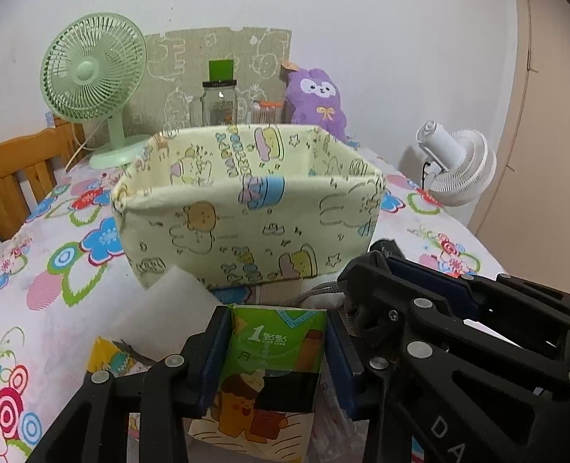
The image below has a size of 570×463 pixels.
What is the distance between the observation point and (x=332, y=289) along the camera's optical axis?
0.201 m

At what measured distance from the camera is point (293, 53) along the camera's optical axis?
0.549 meters

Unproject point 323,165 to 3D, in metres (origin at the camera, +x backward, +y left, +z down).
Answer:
(-0.270, -0.042, -0.072)

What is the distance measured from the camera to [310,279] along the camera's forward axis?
0.696 feet

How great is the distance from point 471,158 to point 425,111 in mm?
252

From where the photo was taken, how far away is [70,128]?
0.431m

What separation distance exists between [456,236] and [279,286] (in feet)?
0.894

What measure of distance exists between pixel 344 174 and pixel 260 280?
4.80 inches

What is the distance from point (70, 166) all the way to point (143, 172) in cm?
54.4

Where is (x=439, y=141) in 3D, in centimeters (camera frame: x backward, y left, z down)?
(-62.1, -45.3, -26.9)

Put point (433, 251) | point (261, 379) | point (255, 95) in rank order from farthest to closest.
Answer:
point (255, 95), point (433, 251), point (261, 379)

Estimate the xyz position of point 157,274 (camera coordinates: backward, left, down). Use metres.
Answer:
(-0.174, 0.096, 0.032)

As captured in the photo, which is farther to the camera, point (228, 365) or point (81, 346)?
point (81, 346)

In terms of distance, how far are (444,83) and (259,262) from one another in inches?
37.94

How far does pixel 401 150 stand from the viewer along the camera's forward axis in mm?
812

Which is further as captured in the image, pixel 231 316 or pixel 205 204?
pixel 205 204

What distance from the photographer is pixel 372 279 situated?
10.9 centimetres

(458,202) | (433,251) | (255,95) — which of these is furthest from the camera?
(458,202)

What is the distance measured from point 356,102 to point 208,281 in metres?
0.697

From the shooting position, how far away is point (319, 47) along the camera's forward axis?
0.552m

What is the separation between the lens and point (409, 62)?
2.025 ft

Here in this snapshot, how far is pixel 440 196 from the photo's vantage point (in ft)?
2.306

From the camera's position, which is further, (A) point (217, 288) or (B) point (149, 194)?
(A) point (217, 288)
